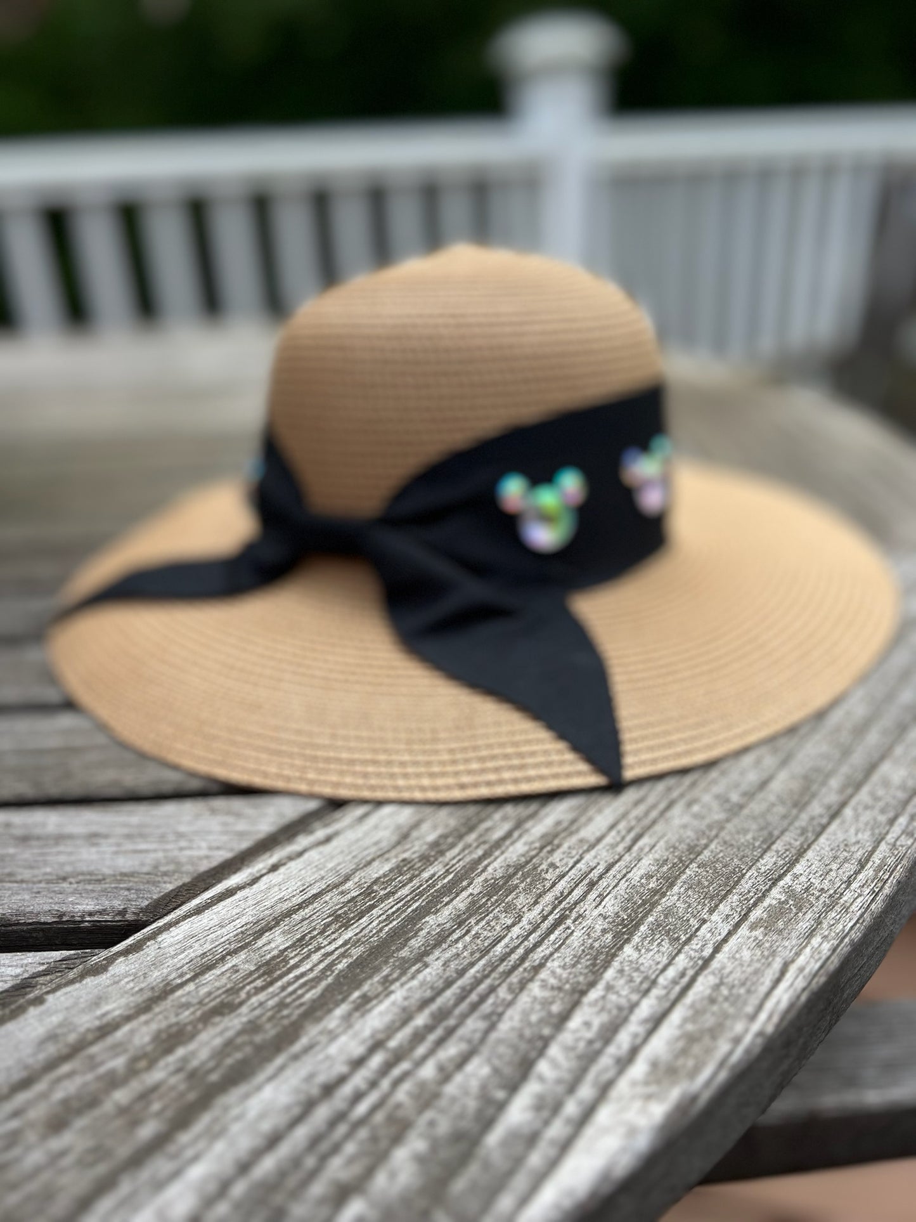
What would a ruler say the black fabric bow at pixel (469, 564) is, lengthwise? A rough figure will do. Tell me briefly.
Estimated 0.24 metres.

What would a ruler say the bow tail at pixel (502, 645) is, lengthwise? A rough figure will do. Tell me briefly.
Estimated 0.13 metres.

What would a ruler say the post cap at pixel (557, 44) is, lengthwise? A rough figure will do. Tell me briefly.
Estimated 0.16 metres.

